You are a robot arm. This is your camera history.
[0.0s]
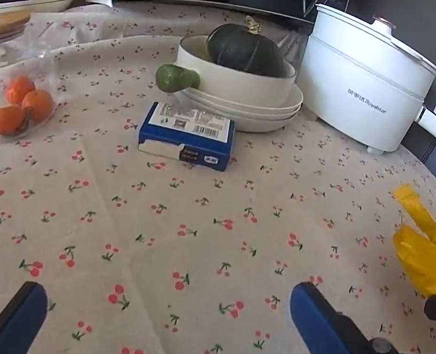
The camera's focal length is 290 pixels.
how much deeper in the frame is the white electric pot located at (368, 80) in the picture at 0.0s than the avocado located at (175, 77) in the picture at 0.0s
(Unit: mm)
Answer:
76
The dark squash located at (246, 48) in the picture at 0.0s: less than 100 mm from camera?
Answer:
No
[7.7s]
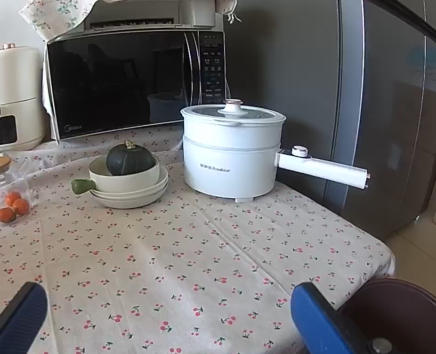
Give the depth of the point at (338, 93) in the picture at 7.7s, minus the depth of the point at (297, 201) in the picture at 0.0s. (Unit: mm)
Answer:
394
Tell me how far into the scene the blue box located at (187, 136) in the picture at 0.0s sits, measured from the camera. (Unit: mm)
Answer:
264
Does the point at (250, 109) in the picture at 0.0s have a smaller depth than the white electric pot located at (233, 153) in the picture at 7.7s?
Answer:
Yes
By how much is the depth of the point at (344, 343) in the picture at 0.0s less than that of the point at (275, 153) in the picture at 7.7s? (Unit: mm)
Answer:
522
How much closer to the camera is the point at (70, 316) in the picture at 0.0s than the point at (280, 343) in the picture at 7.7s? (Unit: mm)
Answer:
138
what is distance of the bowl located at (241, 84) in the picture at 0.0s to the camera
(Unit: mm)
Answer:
280
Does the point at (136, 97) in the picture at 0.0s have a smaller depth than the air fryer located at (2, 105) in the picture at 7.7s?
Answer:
Yes
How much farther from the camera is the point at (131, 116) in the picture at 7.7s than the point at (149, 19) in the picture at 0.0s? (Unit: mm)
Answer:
279
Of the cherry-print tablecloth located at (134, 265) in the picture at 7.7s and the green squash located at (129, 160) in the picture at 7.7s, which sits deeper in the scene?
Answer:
green squash
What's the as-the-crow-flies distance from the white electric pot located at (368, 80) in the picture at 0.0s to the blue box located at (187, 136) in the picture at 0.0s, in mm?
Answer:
260
